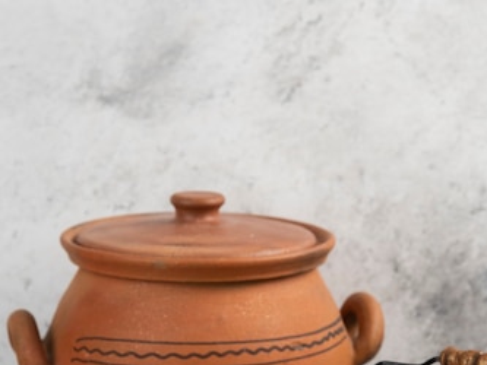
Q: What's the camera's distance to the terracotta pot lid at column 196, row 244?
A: approx. 125 centimetres
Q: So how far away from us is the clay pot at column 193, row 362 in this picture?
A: approx. 124 centimetres
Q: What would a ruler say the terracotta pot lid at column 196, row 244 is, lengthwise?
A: approx. 17 centimetres
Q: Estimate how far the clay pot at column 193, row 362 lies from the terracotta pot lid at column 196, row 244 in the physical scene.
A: approx. 7 centimetres
